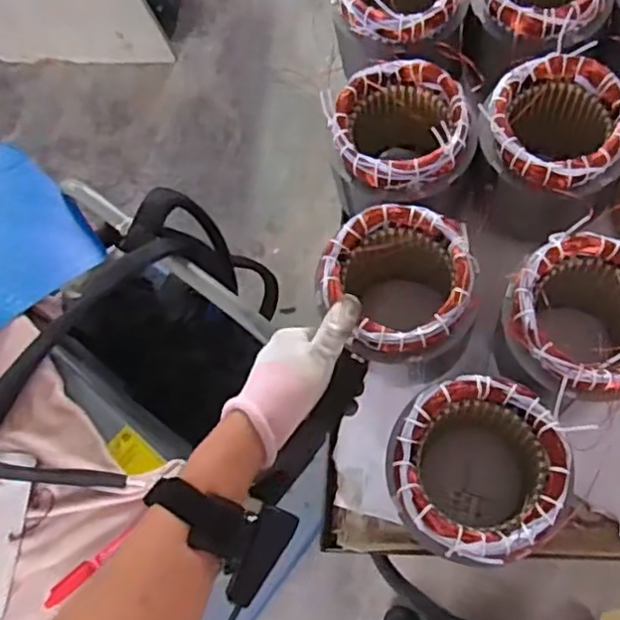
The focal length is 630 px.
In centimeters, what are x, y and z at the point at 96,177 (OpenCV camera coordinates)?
(-61.1, -39.6, 196.8)

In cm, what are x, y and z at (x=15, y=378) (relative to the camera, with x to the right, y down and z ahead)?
(-29.3, 6.8, 69.8)

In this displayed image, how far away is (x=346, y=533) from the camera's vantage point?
2.156ft

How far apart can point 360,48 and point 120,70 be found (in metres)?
1.378

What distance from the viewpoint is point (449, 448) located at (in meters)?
0.675

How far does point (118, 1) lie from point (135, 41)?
5.10 inches

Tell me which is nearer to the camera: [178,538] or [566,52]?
[178,538]

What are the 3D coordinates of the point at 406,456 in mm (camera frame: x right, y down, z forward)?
(83, 120, 519)

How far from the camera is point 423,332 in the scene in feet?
1.809

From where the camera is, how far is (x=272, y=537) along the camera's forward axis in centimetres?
48.5

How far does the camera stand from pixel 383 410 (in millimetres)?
683

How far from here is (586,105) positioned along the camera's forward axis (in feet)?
2.090

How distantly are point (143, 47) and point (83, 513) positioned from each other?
1.757m

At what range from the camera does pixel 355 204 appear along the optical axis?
2.175 ft

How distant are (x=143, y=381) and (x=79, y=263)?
0.213m

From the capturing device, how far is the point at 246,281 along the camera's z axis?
1543 mm

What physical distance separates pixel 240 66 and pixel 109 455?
164.1 centimetres

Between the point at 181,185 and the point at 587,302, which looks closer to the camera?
the point at 587,302

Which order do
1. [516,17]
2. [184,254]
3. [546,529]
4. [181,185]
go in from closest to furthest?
[546,529] → [516,17] → [184,254] → [181,185]

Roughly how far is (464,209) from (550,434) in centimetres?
31.6

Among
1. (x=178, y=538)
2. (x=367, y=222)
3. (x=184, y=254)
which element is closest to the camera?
(x=178, y=538)

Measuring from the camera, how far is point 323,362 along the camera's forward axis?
1.706 ft

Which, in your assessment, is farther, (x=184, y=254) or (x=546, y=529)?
(x=184, y=254)
